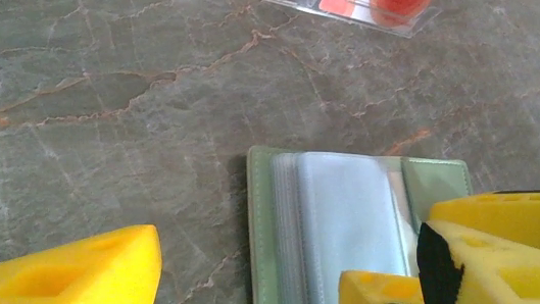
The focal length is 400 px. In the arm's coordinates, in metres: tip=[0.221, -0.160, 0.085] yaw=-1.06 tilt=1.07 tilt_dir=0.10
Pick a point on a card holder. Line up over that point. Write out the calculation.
Card holder: at (262, 257)
Going straight down, the gripper lands at: (171, 265)
Gap right in the image ≈ 0.040 m
Gap up in the image ≈ 0.005 m
Image right, in the arm's axes = (cos(yaw), sin(yaw)) = (cos(-1.06), sin(-1.06)) = (0.489, -0.872)
Image up, in the arm's axes = (-sin(yaw), cos(yaw)) = (0.872, 0.489)
Move = gap right × image right + gap up × image up = 0.040 × (0.489, -0.872) + 0.005 × (0.872, 0.489) = (0.024, -0.032) m
Target = tip + move = (0.221, -0.160) + (0.024, -0.032) = (0.245, -0.192) m
Length of the move = √(0.024² + (-0.032)²) = 0.040 m
Lined up before moving (within 0.02 m)? 0.040 ≥ 0.02, so no
